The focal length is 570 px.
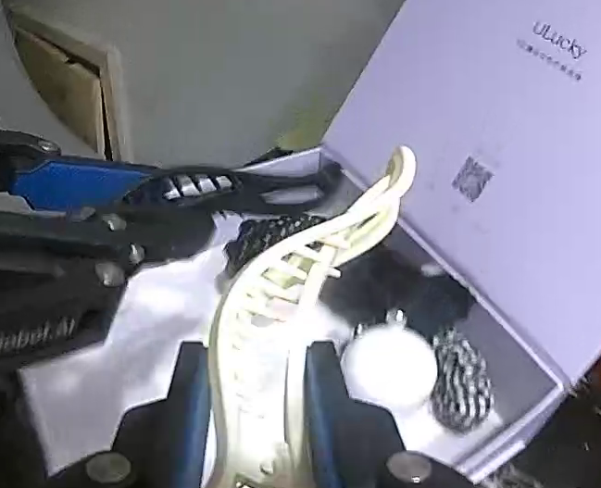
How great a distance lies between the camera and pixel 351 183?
0.36 m

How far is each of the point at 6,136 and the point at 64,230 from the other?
0.188ft

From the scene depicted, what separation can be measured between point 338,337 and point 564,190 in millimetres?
154

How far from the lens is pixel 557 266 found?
26.1cm

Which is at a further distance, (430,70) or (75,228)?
(430,70)

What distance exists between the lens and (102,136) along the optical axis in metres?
0.94

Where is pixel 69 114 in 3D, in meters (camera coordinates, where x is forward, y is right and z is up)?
(0.959, -0.418, 0.234)

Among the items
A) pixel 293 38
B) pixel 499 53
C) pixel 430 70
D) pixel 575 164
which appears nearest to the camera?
pixel 575 164

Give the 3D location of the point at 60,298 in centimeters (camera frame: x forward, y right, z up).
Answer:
(10.8, -4.8, -1.2)

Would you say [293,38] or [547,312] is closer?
[547,312]

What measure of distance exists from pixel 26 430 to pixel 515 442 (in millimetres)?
253

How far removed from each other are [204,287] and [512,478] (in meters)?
0.22

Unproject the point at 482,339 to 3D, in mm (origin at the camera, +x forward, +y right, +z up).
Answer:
(294, 98, -52)

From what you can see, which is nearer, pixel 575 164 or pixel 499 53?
pixel 575 164

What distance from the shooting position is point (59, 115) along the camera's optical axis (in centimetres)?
98.4

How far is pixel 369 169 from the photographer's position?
35.1cm

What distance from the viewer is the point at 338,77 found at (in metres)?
0.56

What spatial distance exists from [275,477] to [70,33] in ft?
3.13

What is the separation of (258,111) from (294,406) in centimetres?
59.1

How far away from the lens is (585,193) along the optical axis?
25.3 centimetres

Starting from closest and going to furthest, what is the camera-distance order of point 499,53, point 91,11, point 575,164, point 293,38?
point 575,164
point 499,53
point 293,38
point 91,11

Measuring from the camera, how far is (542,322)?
264 millimetres

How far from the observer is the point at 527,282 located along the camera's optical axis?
272 millimetres
